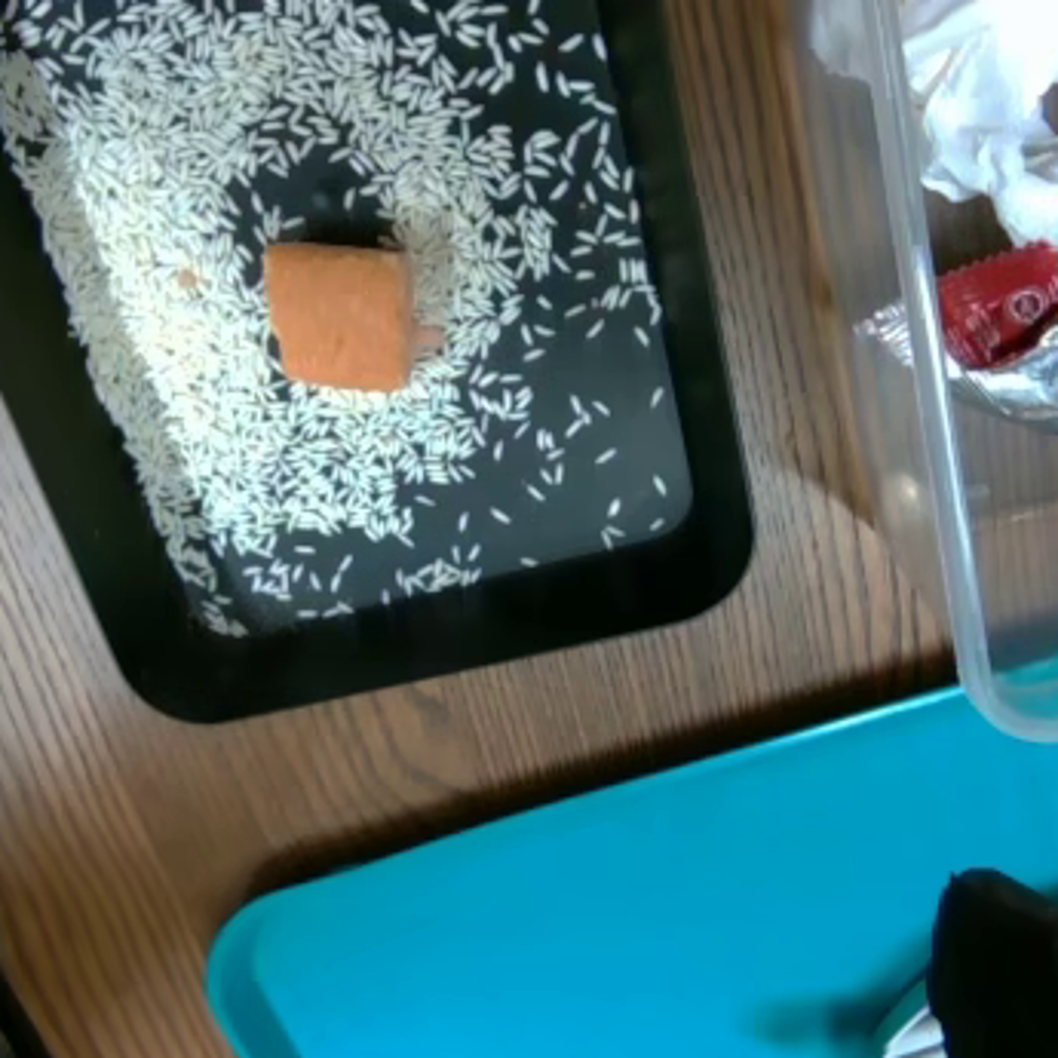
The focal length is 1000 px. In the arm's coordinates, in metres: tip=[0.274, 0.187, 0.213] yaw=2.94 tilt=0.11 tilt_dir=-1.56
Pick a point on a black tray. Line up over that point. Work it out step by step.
Black tray: at (599, 596)
Where the gripper would land: (477, 420)
Error right in the picture: about 0.038 m
Error up in the picture: about -0.051 m
Picture right, in the arm's axes = (cos(yaw), sin(yaw)) = (cos(2.94), sin(2.94)) = (-0.980, 0.200)
Picture up, in the arm's axes = (-sin(yaw), cos(yaw)) = (-0.200, -0.980)
Move = error right * picture right + error up * picture up = 0.038 * (-0.980, 0.200) + (-0.051) * (-0.200, -0.980) = (-0.027, 0.058) m
New position = tip + move = (0.274, 0.187) + (-0.027, 0.058) = (0.247, 0.245) m
Length of the move = sqrt((-0.027)^2 + 0.058^2) = 0.064 m
Lined up already (within 0.02 m)? 0.064 >= 0.02, so no
